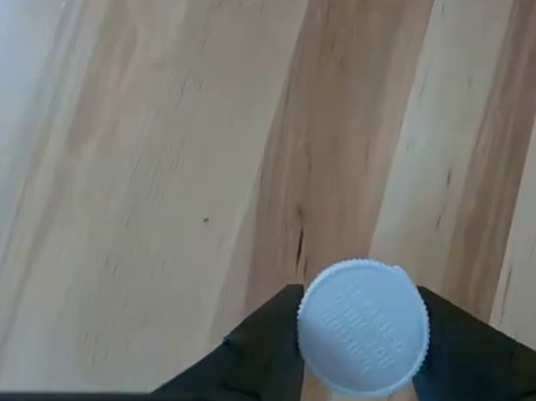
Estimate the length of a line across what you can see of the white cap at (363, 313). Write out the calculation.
Real size ≈ 2.6 cm
Edges: (363, 260), (363, 396)
Apparent size = 396 − 260 = 136 px
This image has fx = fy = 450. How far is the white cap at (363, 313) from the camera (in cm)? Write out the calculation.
Distance from the camera = focal length × real size / apparent size = 450 × 2.6 / 136 = 8.6 cm
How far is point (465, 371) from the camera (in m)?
0.073
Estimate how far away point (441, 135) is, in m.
0.153
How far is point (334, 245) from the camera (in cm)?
14.9
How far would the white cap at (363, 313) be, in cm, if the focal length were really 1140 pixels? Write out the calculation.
Distance from the camera = focal length × real size / apparent size = 1140 × 2.6 / 136 = 21.8 cm
